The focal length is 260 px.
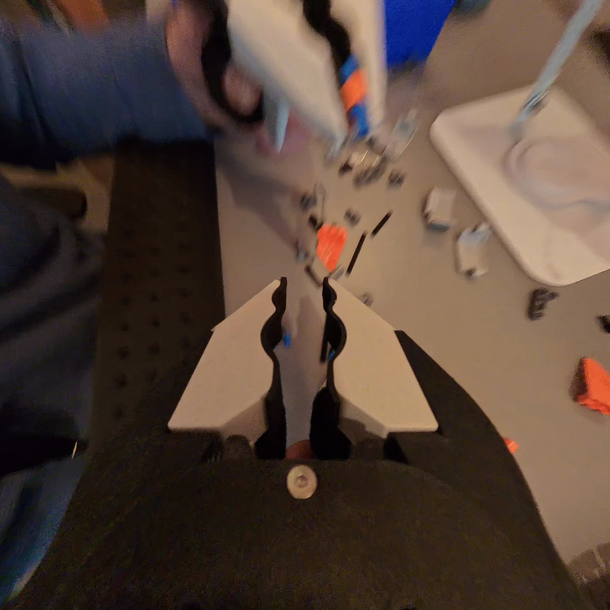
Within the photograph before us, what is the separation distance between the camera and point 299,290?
236 millimetres

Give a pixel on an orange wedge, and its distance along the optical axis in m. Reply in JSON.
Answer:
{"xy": [331, 246], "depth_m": 0.246}

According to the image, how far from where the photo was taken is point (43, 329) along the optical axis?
7.65 inches

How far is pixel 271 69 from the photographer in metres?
0.097

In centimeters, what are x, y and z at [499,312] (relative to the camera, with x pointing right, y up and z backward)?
(17.3, -0.6, -22.8)

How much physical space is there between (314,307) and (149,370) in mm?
140

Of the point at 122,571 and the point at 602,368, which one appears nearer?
the point at 122,571

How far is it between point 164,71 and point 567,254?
39.9 centimetres

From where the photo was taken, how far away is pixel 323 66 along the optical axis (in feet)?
0.295

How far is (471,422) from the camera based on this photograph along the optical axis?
0.064m

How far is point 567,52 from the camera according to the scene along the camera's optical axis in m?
0.225

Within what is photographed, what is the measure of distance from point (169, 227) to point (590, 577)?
0.403 metres

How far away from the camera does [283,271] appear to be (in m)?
0.242

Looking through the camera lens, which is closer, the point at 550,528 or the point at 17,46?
the point at 550,528

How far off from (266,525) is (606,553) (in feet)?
0.911

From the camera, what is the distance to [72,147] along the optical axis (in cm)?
28.8

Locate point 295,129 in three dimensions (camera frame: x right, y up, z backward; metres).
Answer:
(-0.007, 0.122, -0.178)

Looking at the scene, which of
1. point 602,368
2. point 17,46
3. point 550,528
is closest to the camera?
point 550,528
